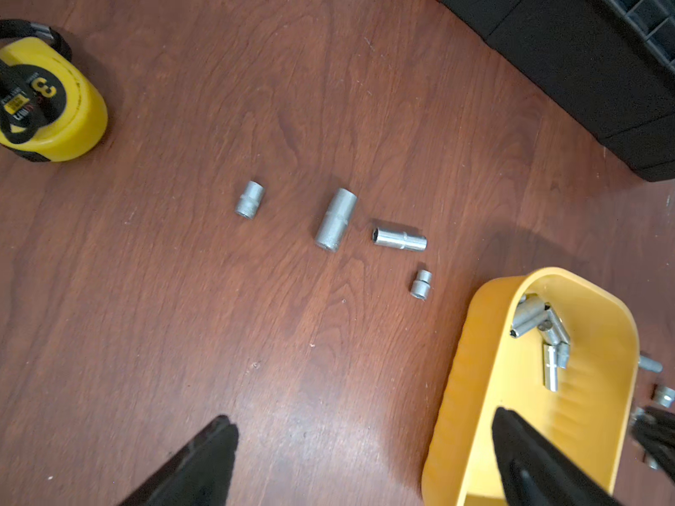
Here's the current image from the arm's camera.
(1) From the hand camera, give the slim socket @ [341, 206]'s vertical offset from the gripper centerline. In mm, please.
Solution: 21 mm up
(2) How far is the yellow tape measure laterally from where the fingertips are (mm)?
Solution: 186 mm left
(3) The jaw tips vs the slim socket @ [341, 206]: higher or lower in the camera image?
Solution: lower
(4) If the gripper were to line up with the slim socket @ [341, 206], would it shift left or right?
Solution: left
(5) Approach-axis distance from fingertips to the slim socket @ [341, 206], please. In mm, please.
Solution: approx. 157 mm
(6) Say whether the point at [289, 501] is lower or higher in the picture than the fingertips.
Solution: lower
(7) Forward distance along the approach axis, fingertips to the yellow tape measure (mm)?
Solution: approx. 117 mm
